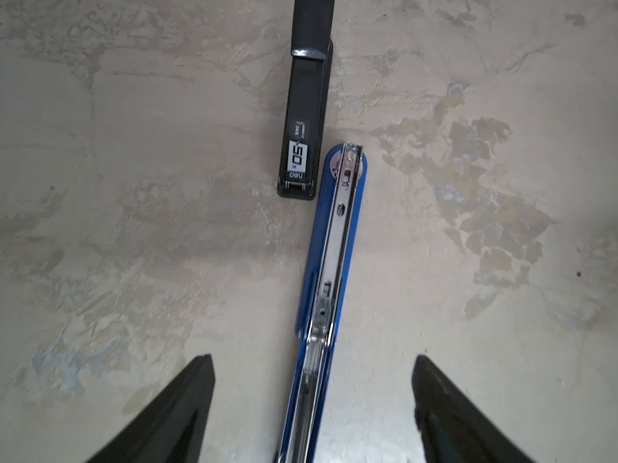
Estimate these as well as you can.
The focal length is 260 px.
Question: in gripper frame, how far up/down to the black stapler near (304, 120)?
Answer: Up by 2.6 inches

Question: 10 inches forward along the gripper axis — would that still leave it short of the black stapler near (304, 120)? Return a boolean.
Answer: False

